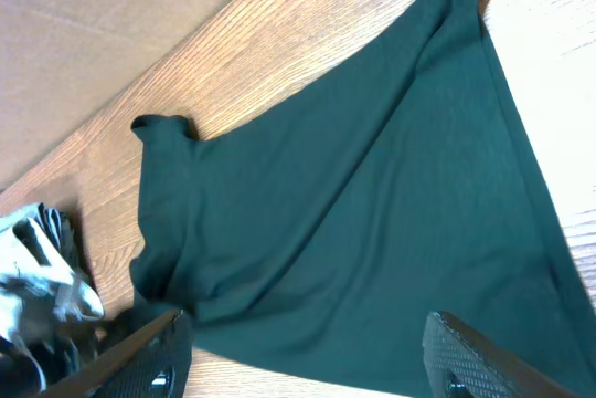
For the fingertips to be even with the dark fabric at (352,217), the arm must advance 27.2 centimeters.
For alignment with the dark fabric at (352,217), the direction of travel is right.
